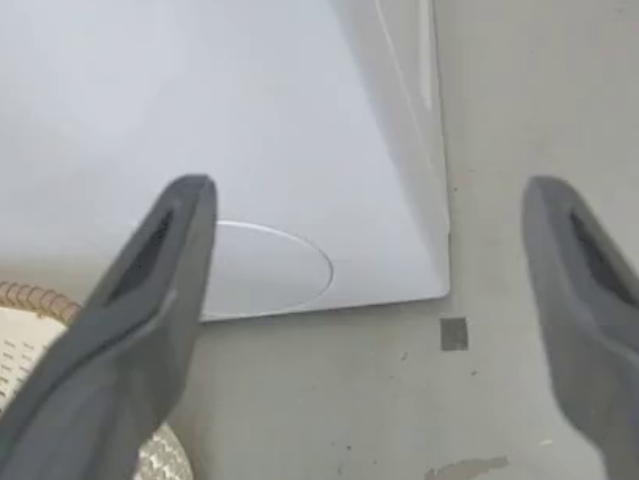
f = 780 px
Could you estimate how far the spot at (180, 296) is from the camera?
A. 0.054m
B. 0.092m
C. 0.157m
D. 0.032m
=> B.
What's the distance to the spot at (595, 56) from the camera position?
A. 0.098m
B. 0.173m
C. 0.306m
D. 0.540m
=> D.
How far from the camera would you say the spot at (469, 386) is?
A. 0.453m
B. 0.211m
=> A.
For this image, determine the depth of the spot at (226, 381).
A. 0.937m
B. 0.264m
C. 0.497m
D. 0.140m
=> C.
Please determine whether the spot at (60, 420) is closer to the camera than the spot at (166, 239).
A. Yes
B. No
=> A.
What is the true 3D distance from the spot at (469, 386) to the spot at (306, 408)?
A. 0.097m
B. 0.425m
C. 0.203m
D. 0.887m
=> A.
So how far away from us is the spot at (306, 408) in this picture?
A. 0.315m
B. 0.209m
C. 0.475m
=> C.
